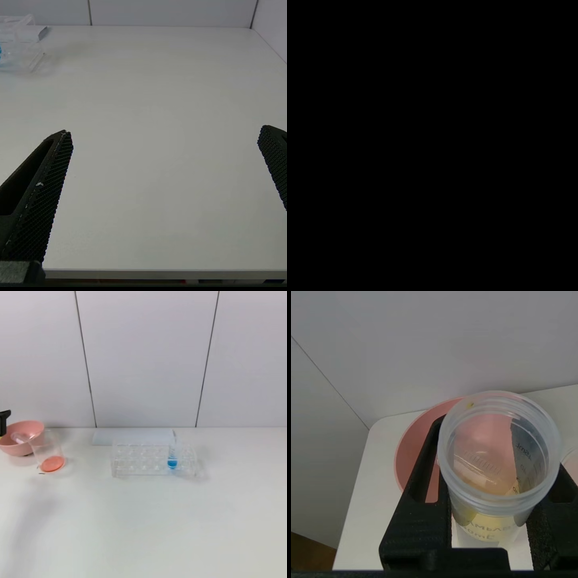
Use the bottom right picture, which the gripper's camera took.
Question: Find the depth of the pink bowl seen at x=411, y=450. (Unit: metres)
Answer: 0.312 m

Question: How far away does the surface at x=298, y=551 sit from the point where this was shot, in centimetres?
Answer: 120.1 cm

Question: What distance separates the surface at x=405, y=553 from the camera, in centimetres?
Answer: 6.6 cm

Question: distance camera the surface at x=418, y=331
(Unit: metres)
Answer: 0.317 m

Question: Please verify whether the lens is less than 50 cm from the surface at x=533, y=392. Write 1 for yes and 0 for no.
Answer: 1

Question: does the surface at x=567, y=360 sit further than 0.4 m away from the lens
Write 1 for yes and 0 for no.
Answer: 0

